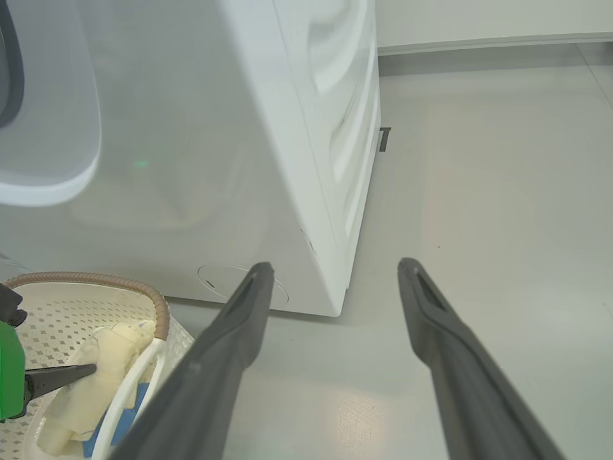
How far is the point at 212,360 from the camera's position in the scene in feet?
0.239

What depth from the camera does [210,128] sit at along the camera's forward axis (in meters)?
0.192

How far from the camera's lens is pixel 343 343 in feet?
1.302

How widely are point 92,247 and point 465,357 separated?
430 millimetres

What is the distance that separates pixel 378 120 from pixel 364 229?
23.4 centimetres

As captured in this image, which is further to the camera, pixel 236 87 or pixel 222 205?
pixel 222 205

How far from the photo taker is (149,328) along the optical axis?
40.1 cm

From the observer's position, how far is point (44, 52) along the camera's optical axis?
20.1 centimetres

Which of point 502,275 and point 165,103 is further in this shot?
point 502,275

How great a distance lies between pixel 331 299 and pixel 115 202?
227 millimetres

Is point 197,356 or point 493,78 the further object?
point 493,78

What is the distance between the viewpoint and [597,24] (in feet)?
1.926

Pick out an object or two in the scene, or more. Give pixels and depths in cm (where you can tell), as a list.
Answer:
- white washing machine (216, 128): 19.0 cm
- clothes (113, 348)

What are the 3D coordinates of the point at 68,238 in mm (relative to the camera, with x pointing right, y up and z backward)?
(-274, -10, -385)

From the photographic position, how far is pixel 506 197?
0.478 meters

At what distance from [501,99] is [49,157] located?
0.766m

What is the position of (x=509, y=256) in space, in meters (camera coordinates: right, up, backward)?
(0.281, -0.037, -0.413)

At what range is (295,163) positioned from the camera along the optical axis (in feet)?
0.721
